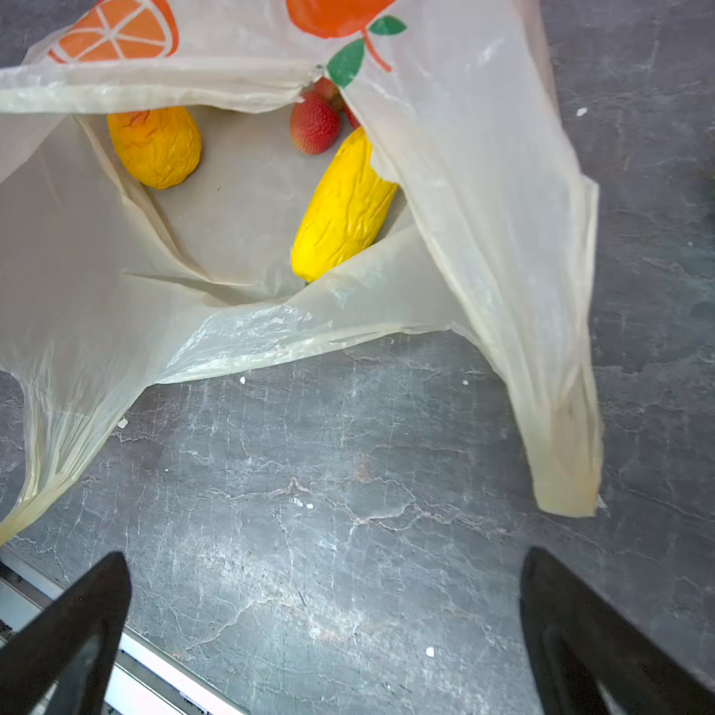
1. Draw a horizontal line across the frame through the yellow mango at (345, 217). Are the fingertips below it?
Yes.
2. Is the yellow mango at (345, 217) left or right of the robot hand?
For the yellow mango at (345, 217), it's right.
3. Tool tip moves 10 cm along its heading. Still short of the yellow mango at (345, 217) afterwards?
Yes.
